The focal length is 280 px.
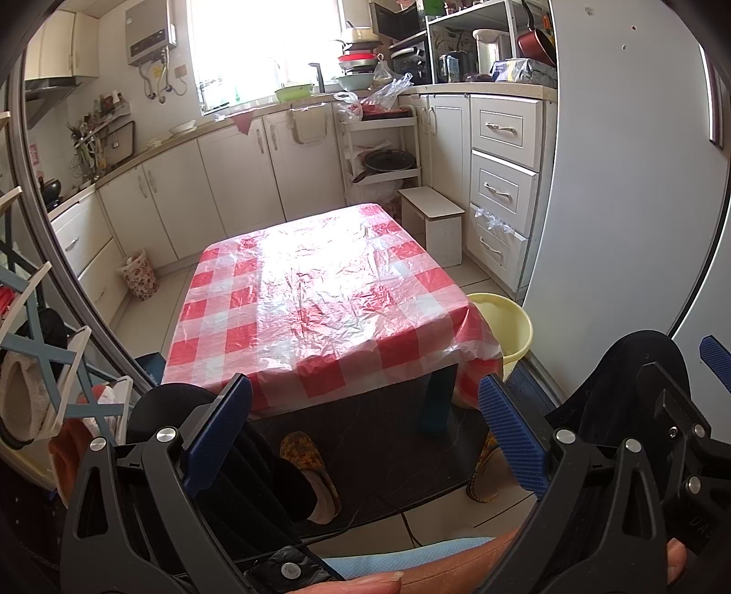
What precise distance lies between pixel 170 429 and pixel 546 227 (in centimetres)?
69.5

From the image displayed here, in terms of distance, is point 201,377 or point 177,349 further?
point 177,349

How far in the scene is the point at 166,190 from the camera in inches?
47.13

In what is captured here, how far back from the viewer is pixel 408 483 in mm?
560

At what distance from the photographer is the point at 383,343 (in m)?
0.365

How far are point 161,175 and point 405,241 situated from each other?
1428mm

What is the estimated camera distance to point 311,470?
1.736 feet

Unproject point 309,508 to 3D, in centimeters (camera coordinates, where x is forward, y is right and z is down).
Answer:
(39.5, -9.9, 38.0)

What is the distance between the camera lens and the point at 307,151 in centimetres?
133.0

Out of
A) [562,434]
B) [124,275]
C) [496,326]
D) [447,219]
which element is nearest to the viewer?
[562,434]

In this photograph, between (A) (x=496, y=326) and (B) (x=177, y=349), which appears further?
(A) (x=496, y=326)

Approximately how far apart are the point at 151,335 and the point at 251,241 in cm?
90.6

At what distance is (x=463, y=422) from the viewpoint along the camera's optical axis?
0.665m

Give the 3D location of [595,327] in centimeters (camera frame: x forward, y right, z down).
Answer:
(45.2, 49.9, 6.5)

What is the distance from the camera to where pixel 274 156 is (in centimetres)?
130.1

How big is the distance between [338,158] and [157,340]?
1307 millimetres

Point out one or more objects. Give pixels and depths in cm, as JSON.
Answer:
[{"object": "tiered rack", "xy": [384, 151], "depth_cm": 135.1}, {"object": "small white stool", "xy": [434, 224], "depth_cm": 106.9}, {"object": "red-and-white checked plastic cloth", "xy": [320, 302], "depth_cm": 45.1}]

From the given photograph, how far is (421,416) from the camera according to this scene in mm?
627
